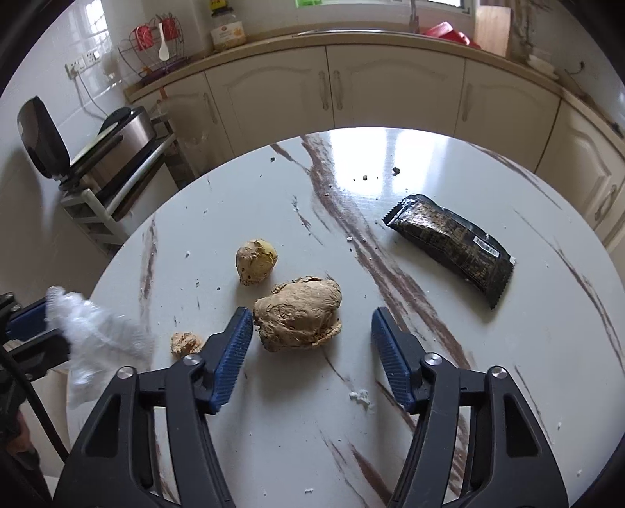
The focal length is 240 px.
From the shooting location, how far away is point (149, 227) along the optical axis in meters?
0.209

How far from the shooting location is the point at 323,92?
0.659 metres

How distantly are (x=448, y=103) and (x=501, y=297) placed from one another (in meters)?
0.762

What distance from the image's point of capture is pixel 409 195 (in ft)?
0.567

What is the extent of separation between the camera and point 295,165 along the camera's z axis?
222 mm

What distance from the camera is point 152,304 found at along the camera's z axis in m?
0.154

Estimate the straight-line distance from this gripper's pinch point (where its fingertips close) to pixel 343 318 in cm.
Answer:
1.8

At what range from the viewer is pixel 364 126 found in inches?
28.93

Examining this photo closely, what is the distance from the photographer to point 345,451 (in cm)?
8.9

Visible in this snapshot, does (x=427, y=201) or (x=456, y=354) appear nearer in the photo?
(x=456, y=354)

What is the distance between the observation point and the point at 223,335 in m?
0.091

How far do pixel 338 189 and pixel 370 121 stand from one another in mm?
679

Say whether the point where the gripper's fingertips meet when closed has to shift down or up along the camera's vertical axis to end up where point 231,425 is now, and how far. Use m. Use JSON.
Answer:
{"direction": "down", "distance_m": 0.058}

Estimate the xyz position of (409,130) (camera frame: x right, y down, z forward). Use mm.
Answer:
(118, -145, 241)

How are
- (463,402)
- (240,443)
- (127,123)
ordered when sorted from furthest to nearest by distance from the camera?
(127,123) → (240,443) → (463,402)

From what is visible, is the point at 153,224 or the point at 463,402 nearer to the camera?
the point at 463,402

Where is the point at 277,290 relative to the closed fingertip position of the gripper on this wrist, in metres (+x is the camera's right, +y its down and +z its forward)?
(-0.017, -0.018, -0.009)

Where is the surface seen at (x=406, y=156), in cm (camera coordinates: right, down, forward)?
(9.5, -9.6, 21.1)

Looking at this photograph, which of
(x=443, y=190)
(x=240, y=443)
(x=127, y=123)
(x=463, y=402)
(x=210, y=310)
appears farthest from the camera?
(x=127, y=123)

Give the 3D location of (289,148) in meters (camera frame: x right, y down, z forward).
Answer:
(-0.021, -0.113, 0.244)

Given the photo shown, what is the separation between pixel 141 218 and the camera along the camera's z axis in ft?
2.234

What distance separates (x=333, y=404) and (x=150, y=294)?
0.510ft

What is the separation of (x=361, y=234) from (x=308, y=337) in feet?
0.279

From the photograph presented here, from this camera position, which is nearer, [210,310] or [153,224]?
[210,310]

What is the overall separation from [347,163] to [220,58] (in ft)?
2.483

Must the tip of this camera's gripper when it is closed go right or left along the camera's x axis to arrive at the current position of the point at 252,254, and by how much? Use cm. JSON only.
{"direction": "left", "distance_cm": 3.4}

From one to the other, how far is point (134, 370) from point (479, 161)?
1.027ft
